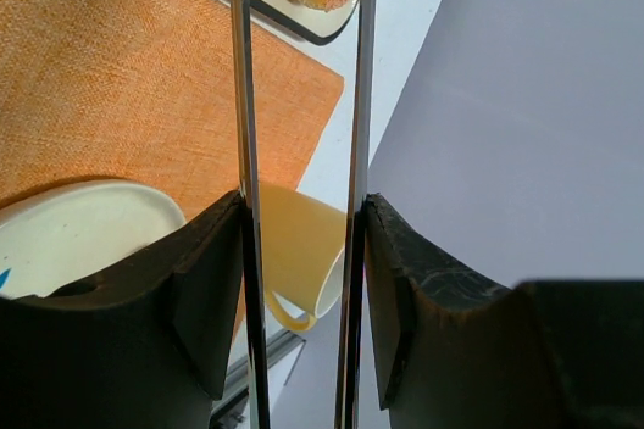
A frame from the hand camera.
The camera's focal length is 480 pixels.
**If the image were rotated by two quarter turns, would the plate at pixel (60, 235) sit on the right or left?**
right

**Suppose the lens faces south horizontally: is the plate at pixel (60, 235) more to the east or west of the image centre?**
east

